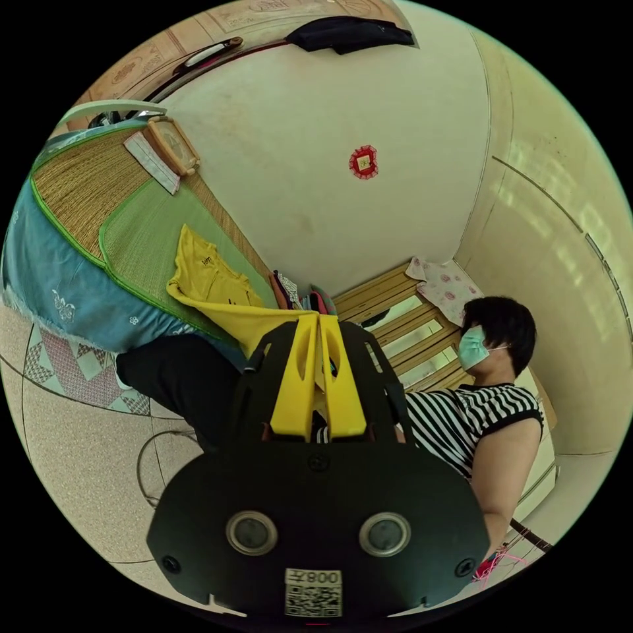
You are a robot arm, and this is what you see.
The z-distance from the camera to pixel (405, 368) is 2079 mm.
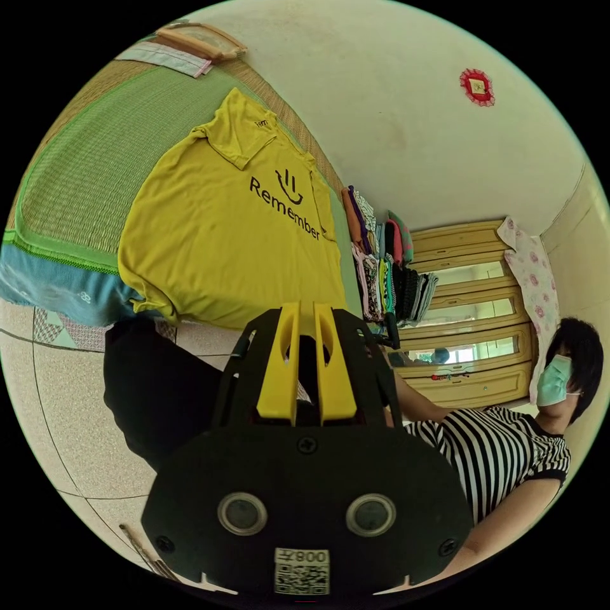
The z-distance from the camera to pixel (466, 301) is 1469 mm.
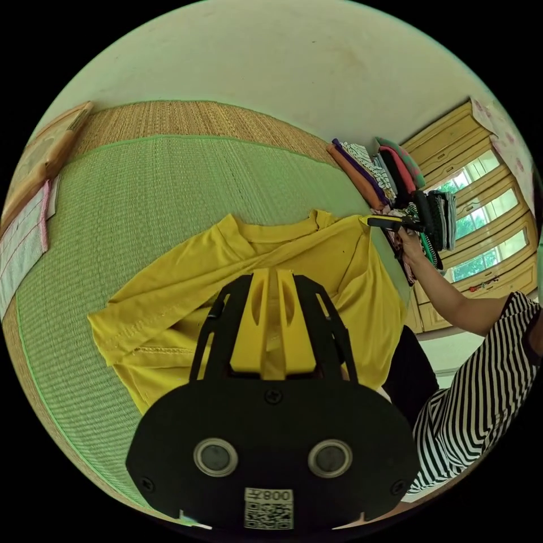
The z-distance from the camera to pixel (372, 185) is 680 mm.
